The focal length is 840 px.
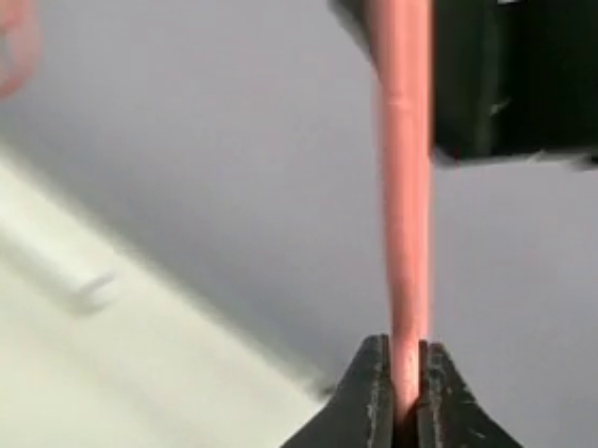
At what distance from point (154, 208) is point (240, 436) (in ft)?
1.000

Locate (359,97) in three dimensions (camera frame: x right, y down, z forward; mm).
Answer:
(57, -116, 771)

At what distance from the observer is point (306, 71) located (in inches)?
30.88

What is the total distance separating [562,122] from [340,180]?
58.8 centimetres

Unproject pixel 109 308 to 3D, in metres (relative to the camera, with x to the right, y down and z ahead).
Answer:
(-0.157, 0.072, 0.730)

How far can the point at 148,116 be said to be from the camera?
872 mm

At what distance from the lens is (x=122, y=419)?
25.64 inches

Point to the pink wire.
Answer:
(404, 58)

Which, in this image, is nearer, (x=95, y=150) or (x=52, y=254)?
(x=52, y=254)

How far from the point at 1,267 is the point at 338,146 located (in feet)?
1.015

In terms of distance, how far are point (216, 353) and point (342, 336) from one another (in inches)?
6.49

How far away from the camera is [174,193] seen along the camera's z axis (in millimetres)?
891

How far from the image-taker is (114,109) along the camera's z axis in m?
0.886

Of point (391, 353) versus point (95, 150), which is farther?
point (95, 150)

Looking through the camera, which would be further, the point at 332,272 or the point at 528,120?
the point at 332,272

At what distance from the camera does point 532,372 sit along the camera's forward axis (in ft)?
2.612

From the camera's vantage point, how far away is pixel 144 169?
0.896 metres

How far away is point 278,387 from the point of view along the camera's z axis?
29.81 inches
